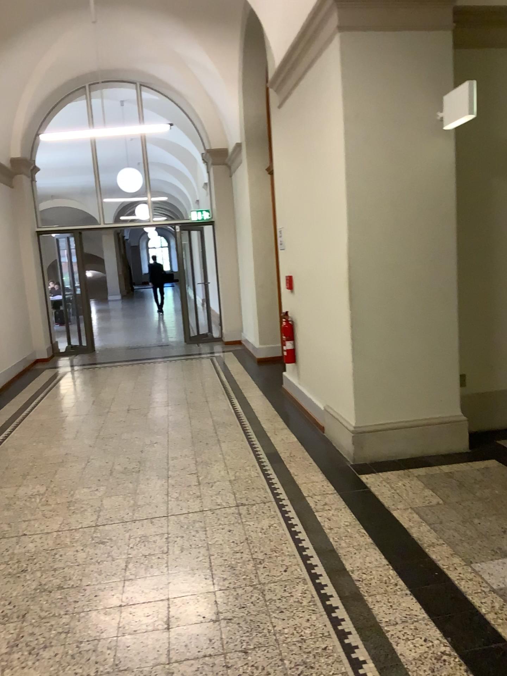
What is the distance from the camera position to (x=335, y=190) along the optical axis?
12.1 feet

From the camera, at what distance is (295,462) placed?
12.7 ft

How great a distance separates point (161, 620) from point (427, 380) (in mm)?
2407

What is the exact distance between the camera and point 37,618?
7.70 feet

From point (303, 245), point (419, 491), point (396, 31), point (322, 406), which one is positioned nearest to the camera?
point (419, 491)

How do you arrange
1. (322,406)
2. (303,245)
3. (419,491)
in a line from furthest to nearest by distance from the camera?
(303,245) > (322,406) > (419,491)

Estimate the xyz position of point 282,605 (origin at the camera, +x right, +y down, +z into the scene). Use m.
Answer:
(0.12, 1.11, 2.31)

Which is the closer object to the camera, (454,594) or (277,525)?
(454,594)

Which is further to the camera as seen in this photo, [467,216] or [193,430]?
[193,430]

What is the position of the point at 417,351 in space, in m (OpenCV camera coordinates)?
(1.11, 0.10, 3.83)

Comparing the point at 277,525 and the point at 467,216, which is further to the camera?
the point at 467,216

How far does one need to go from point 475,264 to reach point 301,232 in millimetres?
1461

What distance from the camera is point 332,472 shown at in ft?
12.0

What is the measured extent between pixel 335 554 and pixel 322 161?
8.43ft

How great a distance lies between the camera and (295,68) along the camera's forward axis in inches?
171

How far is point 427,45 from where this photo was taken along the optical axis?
11.8ft

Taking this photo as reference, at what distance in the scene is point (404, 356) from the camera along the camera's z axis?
151 inches

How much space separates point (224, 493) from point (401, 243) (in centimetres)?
199

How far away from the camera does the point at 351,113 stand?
11.7 ft

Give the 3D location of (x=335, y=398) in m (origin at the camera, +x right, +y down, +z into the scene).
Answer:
(0.60, 0.46, 4.15)

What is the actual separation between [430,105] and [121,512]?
3197 millimetres

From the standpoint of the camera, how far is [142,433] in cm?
477

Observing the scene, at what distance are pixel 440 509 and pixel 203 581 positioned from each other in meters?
1.35
